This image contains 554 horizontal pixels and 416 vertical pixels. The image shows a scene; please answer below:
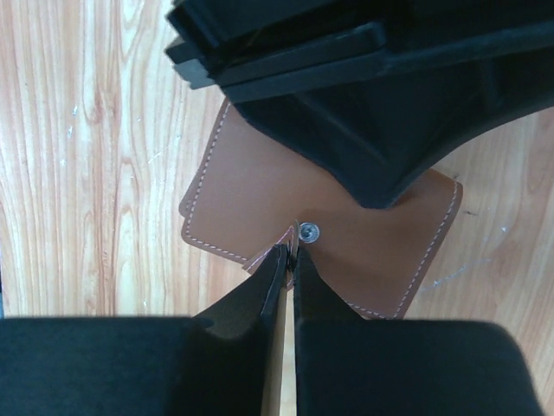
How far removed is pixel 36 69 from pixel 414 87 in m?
0.184

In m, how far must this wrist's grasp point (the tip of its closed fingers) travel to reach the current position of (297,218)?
0.016

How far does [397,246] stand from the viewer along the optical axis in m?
0.153

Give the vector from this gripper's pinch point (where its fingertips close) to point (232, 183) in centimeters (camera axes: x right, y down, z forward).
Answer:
(-2.4, -2.9, 0.9)

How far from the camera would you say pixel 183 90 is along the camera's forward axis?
176 mm

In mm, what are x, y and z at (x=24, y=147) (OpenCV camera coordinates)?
(-128, -31, 199)

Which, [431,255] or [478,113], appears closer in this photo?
[478,113]

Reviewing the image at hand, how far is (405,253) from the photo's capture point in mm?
153

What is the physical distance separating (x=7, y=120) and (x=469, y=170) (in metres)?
0.226

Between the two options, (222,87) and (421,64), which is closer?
(421,64)

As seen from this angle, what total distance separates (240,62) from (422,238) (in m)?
0.108

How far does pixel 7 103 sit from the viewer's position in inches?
7.67

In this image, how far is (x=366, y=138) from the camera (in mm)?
103

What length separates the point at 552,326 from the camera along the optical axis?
168mm

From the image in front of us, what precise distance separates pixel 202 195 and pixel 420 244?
0.310 feet

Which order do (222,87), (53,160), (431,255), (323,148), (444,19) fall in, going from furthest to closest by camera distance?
(53,160)
(431,255)
(323,148)
(222,87)
(444,19)

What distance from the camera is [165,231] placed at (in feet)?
0.639

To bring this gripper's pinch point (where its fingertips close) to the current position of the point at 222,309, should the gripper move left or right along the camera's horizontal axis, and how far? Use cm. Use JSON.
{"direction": "left", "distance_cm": 1.8}

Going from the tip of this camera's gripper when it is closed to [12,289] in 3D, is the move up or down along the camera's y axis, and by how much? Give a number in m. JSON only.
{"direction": "down", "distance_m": 0.027}

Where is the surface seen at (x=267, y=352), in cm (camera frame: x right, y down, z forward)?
(-0.2, 2.8, 7.3)

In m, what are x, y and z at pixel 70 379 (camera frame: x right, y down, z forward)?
(-0.017, 0.014, 0.032)

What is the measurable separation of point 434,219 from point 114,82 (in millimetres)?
159

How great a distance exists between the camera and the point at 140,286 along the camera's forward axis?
0.205 m

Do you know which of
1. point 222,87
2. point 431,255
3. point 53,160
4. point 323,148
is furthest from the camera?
point 53,160

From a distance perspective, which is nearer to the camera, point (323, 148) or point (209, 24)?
point (209, 24)

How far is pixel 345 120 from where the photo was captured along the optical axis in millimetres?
97

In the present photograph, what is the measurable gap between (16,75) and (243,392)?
0.203m
